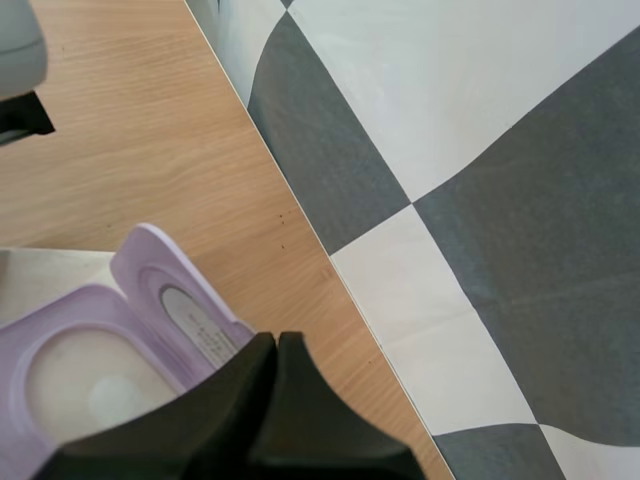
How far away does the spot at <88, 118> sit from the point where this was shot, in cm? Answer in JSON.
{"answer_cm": 26}
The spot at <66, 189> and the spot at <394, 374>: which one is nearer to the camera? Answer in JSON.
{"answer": "spot at <66, 189>"}
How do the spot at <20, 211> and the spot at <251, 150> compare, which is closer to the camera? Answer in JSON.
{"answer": "spot at <20, 211>"}
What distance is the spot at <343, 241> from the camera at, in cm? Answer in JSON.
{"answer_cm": 30}
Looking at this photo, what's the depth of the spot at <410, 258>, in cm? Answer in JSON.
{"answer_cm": 26}
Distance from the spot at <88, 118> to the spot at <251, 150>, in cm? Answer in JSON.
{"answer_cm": 11}
